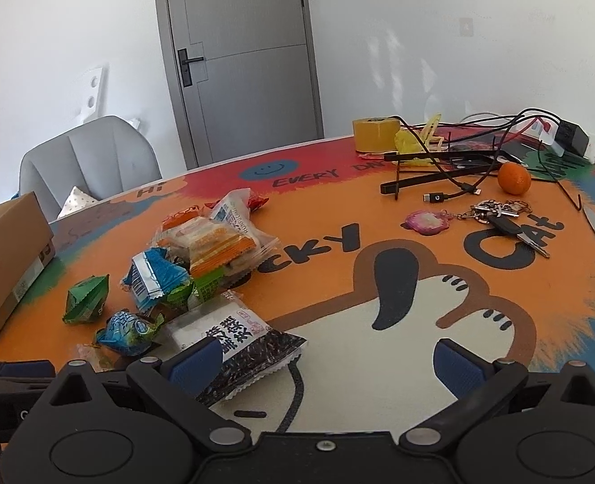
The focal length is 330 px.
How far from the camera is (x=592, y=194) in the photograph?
0.32 metres

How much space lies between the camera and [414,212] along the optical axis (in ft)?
1.06

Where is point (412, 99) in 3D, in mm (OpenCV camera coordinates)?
(378, -486, 1009)

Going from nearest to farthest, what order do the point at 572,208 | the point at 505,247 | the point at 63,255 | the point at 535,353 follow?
the point at 535,353, the point at 505,247, the point at 572,208, the point at 63,255

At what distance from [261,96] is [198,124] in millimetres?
406

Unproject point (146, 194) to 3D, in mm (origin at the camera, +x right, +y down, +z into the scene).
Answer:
(-263, -84, 534)

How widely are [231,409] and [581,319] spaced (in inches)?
9.33

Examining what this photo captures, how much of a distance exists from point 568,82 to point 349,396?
2.264 ft

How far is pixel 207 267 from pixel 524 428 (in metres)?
0.20

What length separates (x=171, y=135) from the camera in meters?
1.82

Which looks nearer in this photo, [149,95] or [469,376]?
[469,376]

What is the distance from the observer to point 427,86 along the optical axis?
90.6 centimetres

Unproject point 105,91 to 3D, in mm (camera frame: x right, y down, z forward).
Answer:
(-1135, -884, 1573)

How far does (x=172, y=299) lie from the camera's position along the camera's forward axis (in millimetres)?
209

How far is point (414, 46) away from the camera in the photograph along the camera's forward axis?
895 mm

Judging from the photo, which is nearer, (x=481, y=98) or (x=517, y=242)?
(x=517, y=242)

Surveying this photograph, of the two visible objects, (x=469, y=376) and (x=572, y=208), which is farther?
(x=572, y=208)

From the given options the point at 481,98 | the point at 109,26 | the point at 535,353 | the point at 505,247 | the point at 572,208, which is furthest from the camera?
the point at 109,26

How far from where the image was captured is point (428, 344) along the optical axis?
0.18m

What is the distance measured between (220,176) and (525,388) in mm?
524

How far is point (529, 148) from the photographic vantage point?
48.6cm

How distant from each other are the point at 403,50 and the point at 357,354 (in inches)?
43.27

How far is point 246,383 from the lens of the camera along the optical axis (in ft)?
0.53
